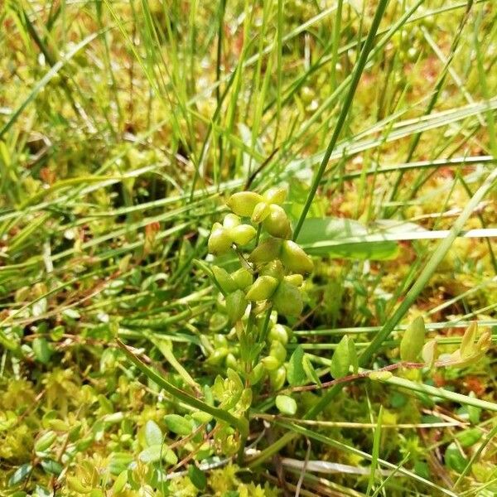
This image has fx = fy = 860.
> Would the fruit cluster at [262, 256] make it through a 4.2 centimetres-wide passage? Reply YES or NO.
YES
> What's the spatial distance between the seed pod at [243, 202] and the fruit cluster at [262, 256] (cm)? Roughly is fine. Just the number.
1
